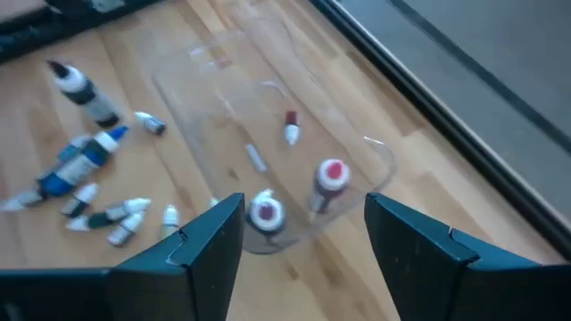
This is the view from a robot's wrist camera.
Q: right or left: which way should the taller dark bottle at <76, 86> be moved, in this photo, to come into line with the gripper?
A: Right
Q: In camera terms, the target is the taller dark bottle at <76, 86>: what left/right, up/down and forward/back move should the large blue bottle at <60, 181> make to get there? I need it in cm.
A: Right 2.8 centimeters, up 11.3 centimeters and back 1.2 centimeters
Q: If the robot picked up the taller dark bottle at <76, 86>, which way would it have to carry it in the image to reach the white cap at <86, 194>, down or up?
A: Down
Q: is the white cap at <86, 194> on the left or right of the robot's hand in this shot?
A: Left
